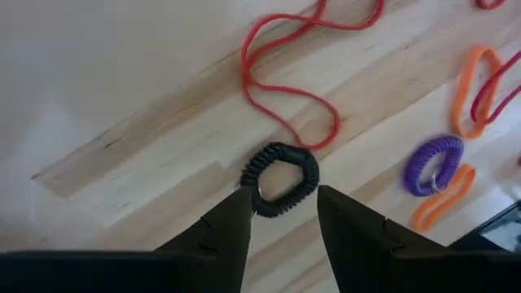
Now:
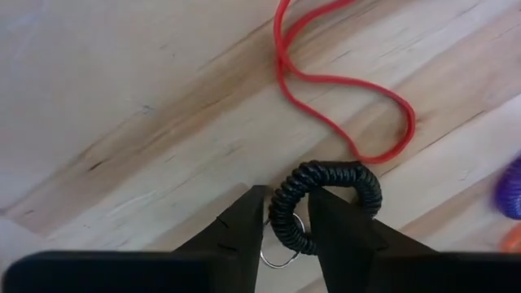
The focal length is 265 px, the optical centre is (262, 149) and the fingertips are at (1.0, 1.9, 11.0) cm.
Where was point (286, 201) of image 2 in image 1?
[253, 172]
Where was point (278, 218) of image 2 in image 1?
[247, 184]
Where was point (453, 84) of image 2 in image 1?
[365, 95]
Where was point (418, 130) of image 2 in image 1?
[343, 127]
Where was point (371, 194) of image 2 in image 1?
[313, 174]
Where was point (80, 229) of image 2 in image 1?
[94, 193]
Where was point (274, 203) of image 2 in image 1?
[244, 174]
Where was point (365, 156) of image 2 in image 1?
[307, 144]
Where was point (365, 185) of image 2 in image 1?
[310, 166]
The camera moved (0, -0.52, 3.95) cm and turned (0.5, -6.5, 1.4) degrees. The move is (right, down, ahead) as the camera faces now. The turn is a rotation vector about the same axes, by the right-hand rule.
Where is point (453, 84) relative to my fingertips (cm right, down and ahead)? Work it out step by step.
Match in image 1: (365, 95)
Lens distortion: small
With the camera's turn undone = (365, 95) rotated by (-0.5, 6.5, -1.4) degrees = (400, 92)
Disparity in x = 400 − 453 = -53 px
Pixels from centre = 400 − 262 = 138 px
Depth = (focal length × move right − pixels from centre × move ahead) ÷ disparity = (265 × 0 − 138 × 3.95) ÷ (-53) = (0 − 545.1) ÷ (-53) = -545.1 ÷ (-53) = 10.3 cm
Right of the camera = (x − centre x) × depth ÷ focal length = (453 − 262) × 10.3 ÷ 265 = 7.4 cm
Down from the camera = (y − centre y) × depth ÷ focal length = (84 − 149) × 10.3 ÷ 265 = -2.5 cm
Offset = (right, down, depth) − fingertips = (7.4, -2.5, 10.3) − (1.0, 1.9, 11.0) = (6.4, -4.4, -0.7) cm
Between the fingers? no
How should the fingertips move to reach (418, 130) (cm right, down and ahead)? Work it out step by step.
Match in image 1: (343, 127)
Lens distortion: small
With the camera's turn undone = (343, 127) rotated by (-0.5, 6.5, -1.4) degrees = (377, 126)
Disparity in x = 377 − 418 = -41 px
Pixels from centre = 377 − 262 = 115 px
Depth = (focal length × move right − pixels from centre × move ahead) ÷ disparity = (265 × 0 − 115 × 3.95) ÷ (-41) = (0 − 454.25) ÷ (-41) = -454.25 ÷ (-41) = 11.1 cm
Right of the camera = (x − centre x) × depth ÷ focal length = (418 − 262) × 11.1 ÷ 265 = 6.5 cm
Down from the camera = (y − centre y) × depth ÷ focal length = (130 − 149) × 11.1 ÷ 265 = -0.8 cm
Offset = (right, down, depth) − fingertips = (6.5, -0.8, 11.1) − (1.0, 1.9, 11.0) = (5.5, -2.7, 0.1) cm
Between the fingers? no
